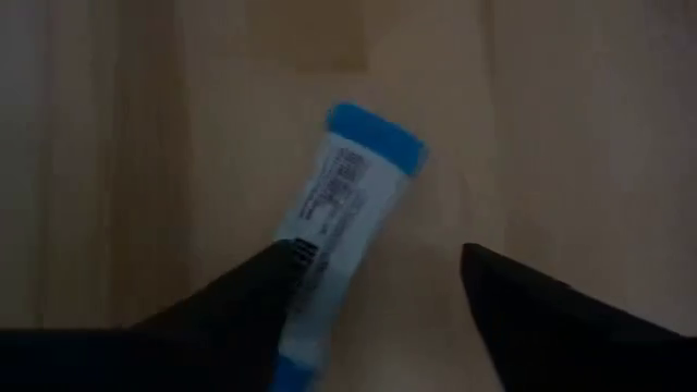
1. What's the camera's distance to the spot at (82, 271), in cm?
11.5cm
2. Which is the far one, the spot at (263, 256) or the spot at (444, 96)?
the spot at (444, 96)
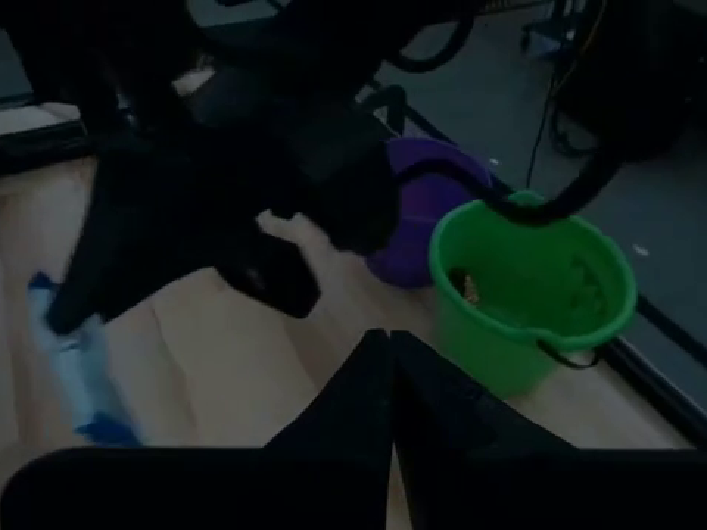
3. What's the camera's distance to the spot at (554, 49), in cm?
292.0cm
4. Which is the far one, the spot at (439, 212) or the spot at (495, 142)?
the spot at (495, 142)
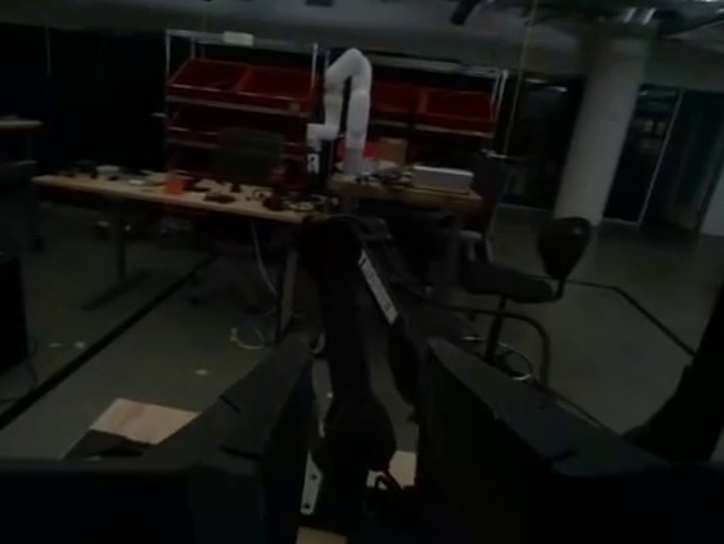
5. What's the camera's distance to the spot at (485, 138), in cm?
382.1cm
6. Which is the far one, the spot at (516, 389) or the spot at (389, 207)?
the spot at (389, 207)
